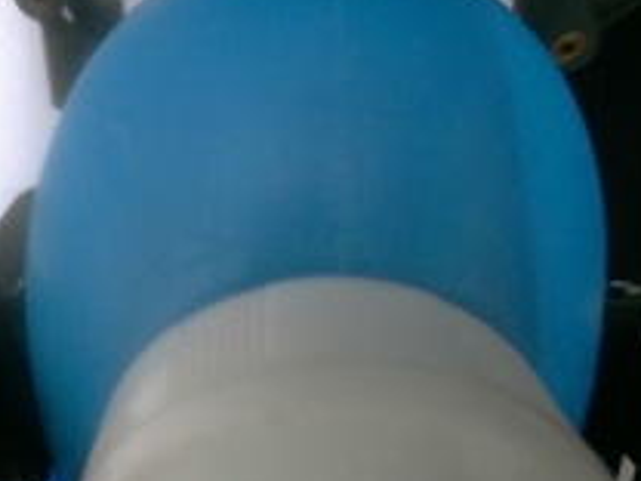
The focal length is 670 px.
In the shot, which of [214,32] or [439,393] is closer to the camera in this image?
[439,393]

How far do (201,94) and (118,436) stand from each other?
4.1cm

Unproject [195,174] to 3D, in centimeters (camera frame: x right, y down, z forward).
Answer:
(-1.5, -0.8, 7.8)

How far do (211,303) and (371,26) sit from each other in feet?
0.127

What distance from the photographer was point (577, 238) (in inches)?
3.59

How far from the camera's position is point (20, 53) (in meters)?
0.259

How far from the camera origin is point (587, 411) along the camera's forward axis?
0.102 meters

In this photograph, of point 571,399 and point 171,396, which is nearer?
point 171,396

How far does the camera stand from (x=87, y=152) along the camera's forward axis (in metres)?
0.082

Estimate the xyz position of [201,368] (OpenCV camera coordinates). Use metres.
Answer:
(-0.011, 0.012, 0.062)

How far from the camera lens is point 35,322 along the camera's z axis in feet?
0.280

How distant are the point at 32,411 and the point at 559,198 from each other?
0.076 metres

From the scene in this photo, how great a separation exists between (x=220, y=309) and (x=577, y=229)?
48 millimetres

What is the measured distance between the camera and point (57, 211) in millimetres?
83

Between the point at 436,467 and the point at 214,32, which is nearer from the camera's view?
the point at 436,467

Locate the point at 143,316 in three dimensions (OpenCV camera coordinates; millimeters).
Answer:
(-21, 9, 78)

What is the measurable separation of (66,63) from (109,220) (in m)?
0.062

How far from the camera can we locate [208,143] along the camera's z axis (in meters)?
0.078

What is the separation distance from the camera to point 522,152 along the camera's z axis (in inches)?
3.40

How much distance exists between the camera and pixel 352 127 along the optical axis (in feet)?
0.259
